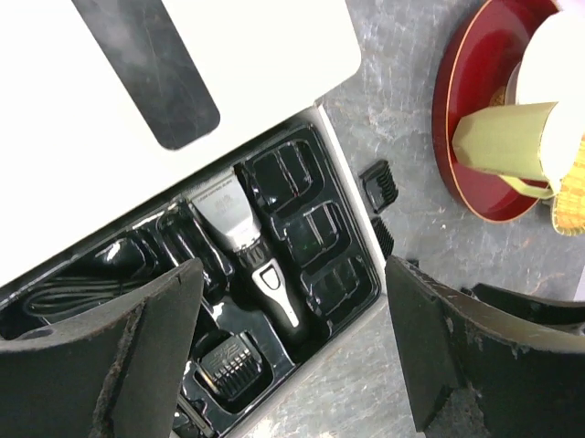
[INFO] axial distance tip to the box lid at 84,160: 75 mm
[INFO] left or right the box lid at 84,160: Left
